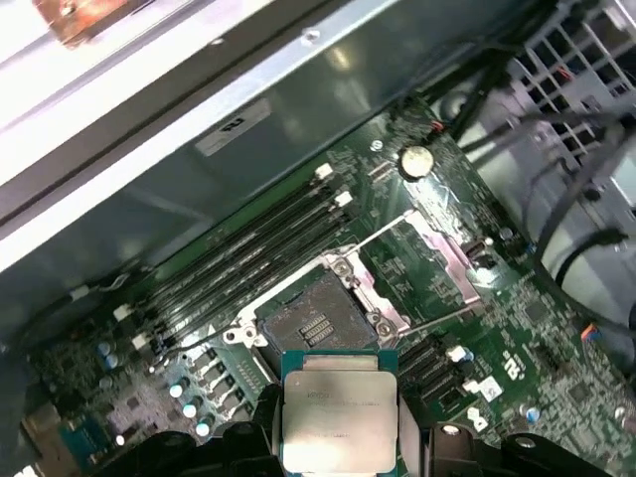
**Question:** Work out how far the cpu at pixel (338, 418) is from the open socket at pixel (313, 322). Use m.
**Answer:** Approx. 0.103 meters.

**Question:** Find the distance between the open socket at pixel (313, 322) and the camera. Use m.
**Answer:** Approx. 0.249 meters.

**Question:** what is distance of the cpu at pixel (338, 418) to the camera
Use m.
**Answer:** Approx. 0.148 meters.

